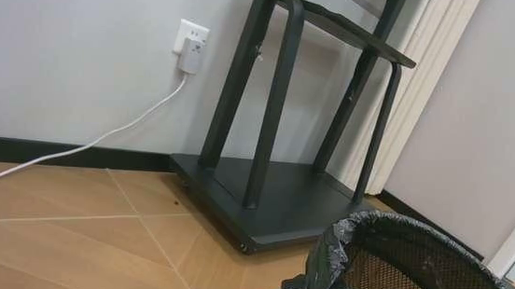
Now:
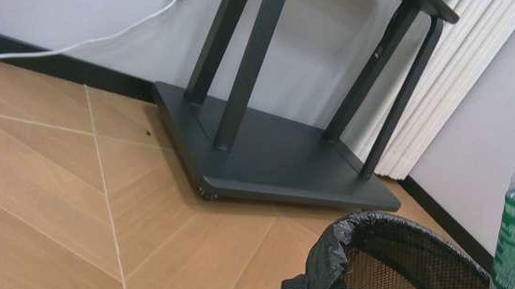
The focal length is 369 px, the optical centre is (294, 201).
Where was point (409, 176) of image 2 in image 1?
[384, 190]
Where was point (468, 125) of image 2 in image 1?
[427, 139]
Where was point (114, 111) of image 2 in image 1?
[141, 188]
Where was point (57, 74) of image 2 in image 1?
[83, 164]
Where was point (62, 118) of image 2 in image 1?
[108, 207]
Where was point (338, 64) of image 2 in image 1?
[314, 107]
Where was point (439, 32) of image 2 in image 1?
[400, 73]
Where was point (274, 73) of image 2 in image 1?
hidden
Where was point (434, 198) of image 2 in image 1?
[410, 205]
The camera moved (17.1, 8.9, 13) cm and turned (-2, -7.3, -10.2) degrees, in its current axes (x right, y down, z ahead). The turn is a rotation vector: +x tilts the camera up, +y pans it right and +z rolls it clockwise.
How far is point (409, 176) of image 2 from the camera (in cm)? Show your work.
In image 1: (384, 190)
Lens distortion: small
Without the rotation = (384, 190) rotated by (2, 7.3, 10.2) degrees = (437, 198)
Parallax in x = 437 − 409 = 28 px
Pixels from centre = 437 − 294 = 143 px
Depth = (focal length × move right − pixels from centre × move ahead) / parallax = (369 × 17.1 − 143 × 13) / 28 = (6309.9 − 1859) / 28 = 4450.9 / 28 = 159.0 cm
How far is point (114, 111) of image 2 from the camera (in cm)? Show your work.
In image 1: (141, 188)
Lens distortion: small
Without the rotation = (141, 188) rotated by (2, 7.3, 10.2) degrees = (199, 154)
Parallax in x = 199 − 114 = 85 px
Pixels from centre = 199 − 294 = -95 px
Depth = (focal length × move right − pixels from centre × move ahead) / parallax = (369 × 17.1 − (-95) × 13) / 85 = (6309.9 − (-1235)) / 85 = 7544.9 / 85 = 88.8 cm
